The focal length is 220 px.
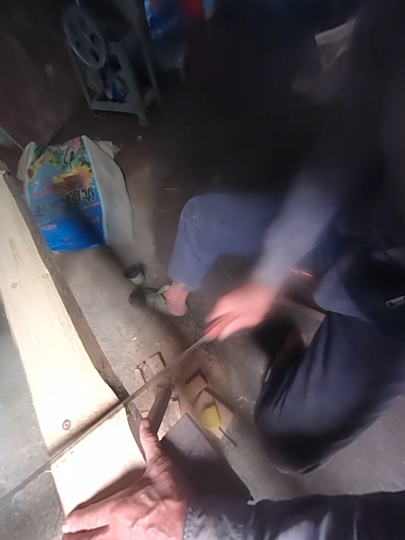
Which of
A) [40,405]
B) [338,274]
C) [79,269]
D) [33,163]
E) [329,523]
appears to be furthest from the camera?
[33,163]

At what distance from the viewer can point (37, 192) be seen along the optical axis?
3.987 ft

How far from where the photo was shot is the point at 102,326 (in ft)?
2.897

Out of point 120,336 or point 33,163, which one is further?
point 33,163

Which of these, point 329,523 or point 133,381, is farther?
point 133,381

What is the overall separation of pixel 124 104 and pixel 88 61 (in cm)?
26.8

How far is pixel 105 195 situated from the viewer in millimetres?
1144

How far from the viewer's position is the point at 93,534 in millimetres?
252

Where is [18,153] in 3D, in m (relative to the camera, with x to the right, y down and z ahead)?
(-1.139, -0.719, 1.332)

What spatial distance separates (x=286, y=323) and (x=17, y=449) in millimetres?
1037

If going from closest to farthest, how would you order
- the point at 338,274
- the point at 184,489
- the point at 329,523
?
the point at 329,523
the point at 184,489
the point at 338,274

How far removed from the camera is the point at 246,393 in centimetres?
74.0

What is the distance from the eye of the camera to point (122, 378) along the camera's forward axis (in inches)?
31.17

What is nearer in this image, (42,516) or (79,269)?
(42,516)

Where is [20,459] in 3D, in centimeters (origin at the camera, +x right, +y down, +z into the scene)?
(-60.0, 62.2, 70.9)

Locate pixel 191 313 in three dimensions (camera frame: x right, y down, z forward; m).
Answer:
(-0.043, 0.178, 0.875)

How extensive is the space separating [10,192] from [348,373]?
0.929m

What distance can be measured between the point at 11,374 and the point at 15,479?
0.328m

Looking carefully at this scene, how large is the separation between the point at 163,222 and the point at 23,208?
57.9 cm

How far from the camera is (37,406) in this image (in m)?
0.347

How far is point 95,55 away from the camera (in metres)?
1.250

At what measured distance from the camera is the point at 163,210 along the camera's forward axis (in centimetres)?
111.0

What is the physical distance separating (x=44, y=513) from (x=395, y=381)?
1.026 metres
